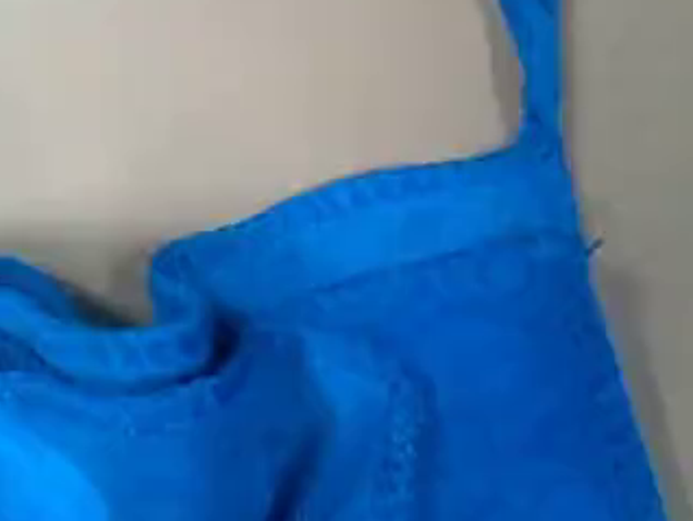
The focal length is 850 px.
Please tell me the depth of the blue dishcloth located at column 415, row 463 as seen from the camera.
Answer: 5.9 inches
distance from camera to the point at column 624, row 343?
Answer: 5.8 inches
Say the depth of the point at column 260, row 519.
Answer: 5.7 inches
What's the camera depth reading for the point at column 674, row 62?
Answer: 5.6 inches
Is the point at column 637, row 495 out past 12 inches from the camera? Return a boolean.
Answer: False
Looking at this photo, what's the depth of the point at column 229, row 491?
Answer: 5.7 inches
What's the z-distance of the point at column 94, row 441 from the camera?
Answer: 5.7 inches
